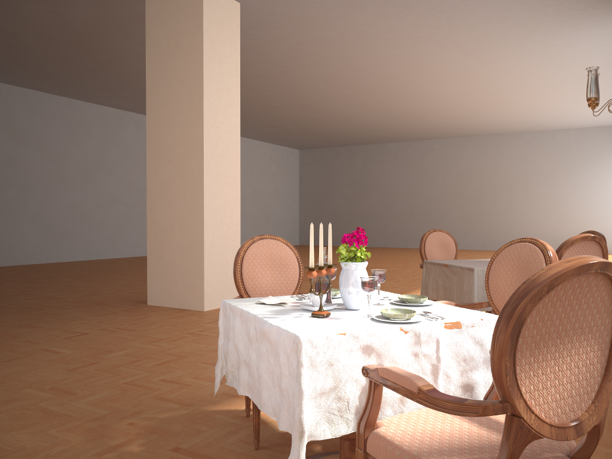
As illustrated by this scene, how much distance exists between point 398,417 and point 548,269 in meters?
0.68

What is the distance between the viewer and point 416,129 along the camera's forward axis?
1726 centimetres

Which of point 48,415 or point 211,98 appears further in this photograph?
point 211,98

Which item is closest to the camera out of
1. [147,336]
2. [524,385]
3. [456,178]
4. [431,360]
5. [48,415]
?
[524,385]

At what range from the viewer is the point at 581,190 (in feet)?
55.7

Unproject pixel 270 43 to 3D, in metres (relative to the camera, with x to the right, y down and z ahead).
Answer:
(-0.60, -3.25, 8.93)

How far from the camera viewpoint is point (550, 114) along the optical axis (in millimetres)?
14810

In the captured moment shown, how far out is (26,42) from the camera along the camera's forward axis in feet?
29.2

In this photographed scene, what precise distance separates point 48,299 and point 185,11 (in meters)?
3.95

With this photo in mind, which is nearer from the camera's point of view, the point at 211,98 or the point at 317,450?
the point at 317,450

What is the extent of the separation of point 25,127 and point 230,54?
7977mm

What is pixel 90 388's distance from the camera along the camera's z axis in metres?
3.17

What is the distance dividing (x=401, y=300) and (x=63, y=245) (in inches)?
492

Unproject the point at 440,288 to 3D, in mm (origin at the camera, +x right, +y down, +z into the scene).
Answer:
(1055, 417, 4168)

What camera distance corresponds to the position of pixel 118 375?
3.44 meters

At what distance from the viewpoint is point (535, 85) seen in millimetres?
11686

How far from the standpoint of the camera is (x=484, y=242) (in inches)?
730

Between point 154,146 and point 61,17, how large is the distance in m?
3.24

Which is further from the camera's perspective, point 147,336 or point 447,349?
point 147,336

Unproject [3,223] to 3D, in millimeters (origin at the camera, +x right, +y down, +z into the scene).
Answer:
(-6636, -266, 11619)

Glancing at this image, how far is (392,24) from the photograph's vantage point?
8.08m

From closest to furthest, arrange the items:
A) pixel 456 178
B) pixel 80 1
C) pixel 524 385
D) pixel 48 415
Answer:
pixel 524 385
pixel 48 415
pixel 80 1
pixel 456 178

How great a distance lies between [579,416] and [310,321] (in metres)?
0.81
